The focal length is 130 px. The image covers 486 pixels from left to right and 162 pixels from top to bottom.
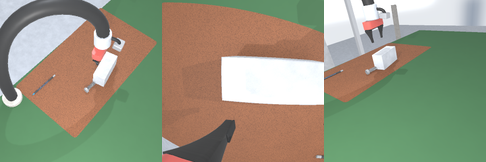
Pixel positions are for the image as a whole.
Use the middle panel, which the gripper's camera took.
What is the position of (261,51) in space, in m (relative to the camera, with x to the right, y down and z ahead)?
(0.033, -0.052, 0.223)

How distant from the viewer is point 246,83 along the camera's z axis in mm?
159

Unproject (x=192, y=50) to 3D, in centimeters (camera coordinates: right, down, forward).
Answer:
(-10.9, -6.1, 25.0)

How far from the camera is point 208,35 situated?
237 mm

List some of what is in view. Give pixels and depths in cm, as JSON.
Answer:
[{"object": "block", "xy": [274, 80], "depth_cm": 15.1}]

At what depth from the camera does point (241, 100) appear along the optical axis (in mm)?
165

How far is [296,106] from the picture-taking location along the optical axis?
0.756 feet

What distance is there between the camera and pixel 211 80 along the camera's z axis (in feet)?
0.834

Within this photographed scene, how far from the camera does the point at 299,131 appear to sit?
0.241m

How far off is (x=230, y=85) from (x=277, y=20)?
0.143m

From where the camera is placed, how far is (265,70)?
0.151 metres

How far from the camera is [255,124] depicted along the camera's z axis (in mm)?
256

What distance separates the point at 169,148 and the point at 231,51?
6.684 ft
